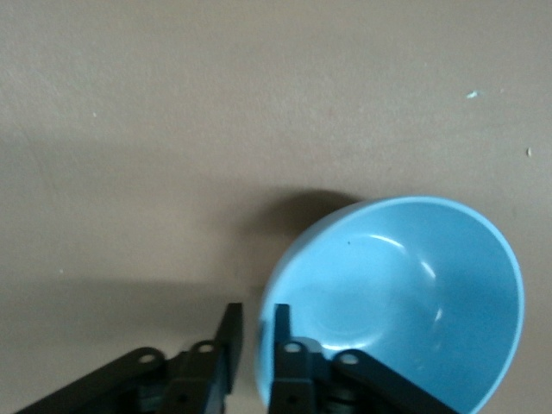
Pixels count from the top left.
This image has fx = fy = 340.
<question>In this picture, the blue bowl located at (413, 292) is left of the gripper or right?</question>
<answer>right</answer>
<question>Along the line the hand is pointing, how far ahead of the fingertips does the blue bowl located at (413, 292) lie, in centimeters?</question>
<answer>2.5cm</answer>
